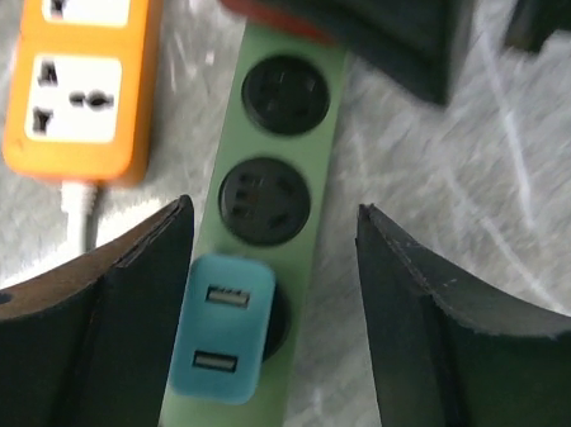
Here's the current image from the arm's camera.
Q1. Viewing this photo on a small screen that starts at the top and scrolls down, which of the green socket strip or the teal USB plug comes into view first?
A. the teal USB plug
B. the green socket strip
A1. A

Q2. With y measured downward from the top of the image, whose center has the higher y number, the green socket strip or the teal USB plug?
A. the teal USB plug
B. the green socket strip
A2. B

